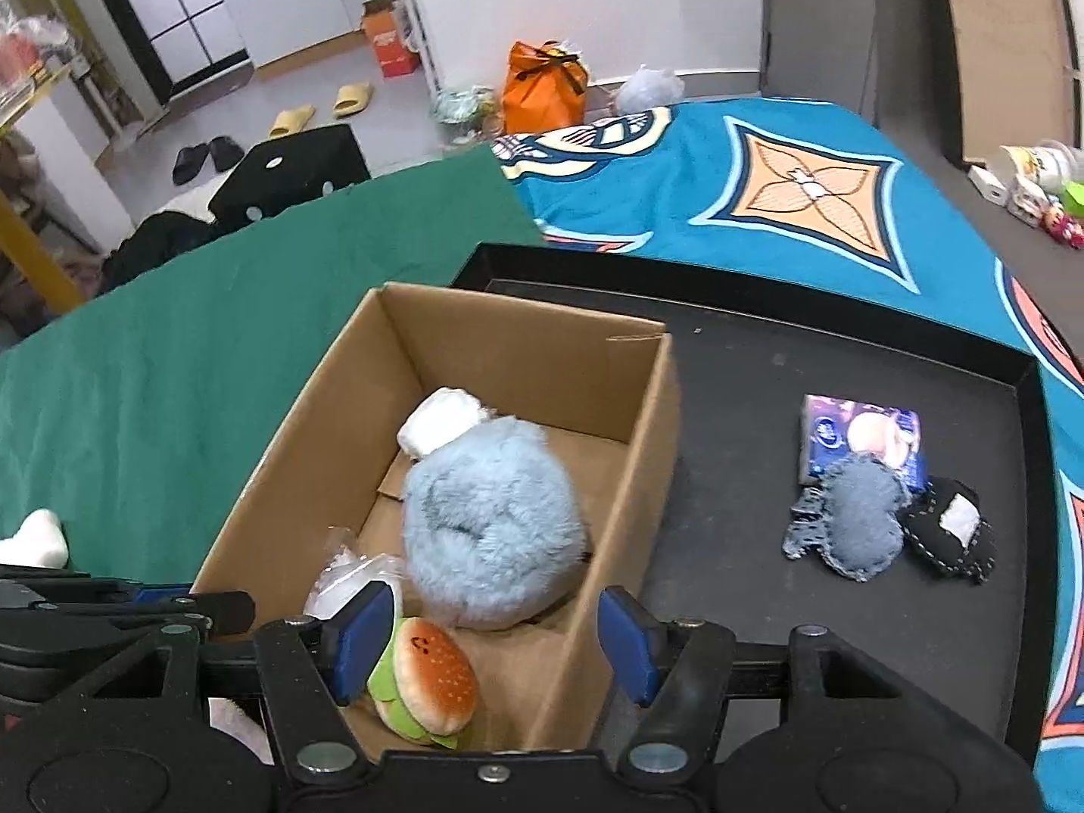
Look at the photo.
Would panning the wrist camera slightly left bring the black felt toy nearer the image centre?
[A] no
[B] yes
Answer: A
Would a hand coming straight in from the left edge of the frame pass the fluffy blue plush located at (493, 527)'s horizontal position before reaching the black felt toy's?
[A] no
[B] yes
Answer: B
